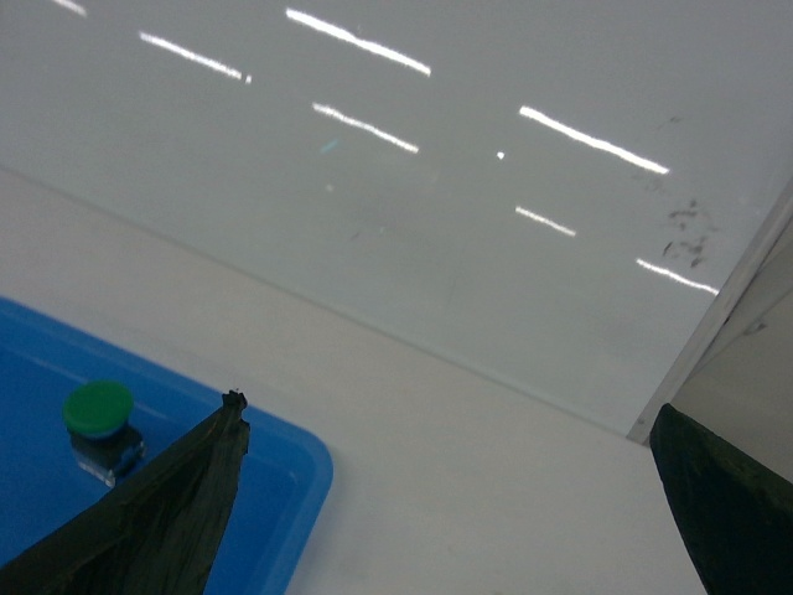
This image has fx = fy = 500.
**Question:** Is the green button less than 22 in from the gripper's fingertips? Yes or no?
**Answer:** Yes

**Question:** Do we move right or left to line up with the shallow blue tray?
**Answer:** Left

**Question:** The shallow blue tray — how far ahead of the fingertips along the approach axis?
**Answer:** 9.0 in

